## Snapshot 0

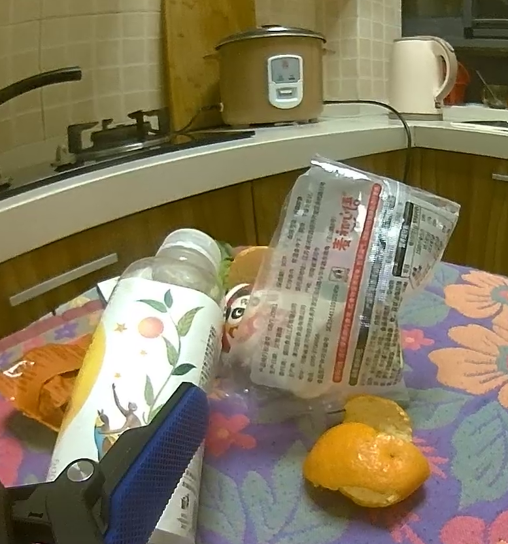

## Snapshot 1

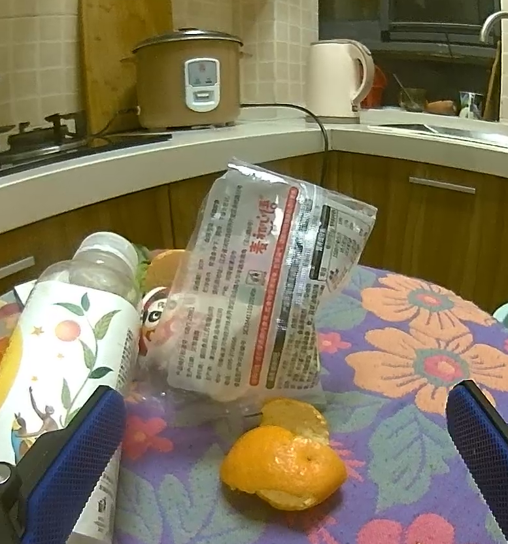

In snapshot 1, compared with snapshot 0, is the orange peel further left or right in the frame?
left
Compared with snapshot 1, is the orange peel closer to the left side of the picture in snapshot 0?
no
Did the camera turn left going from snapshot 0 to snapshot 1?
no
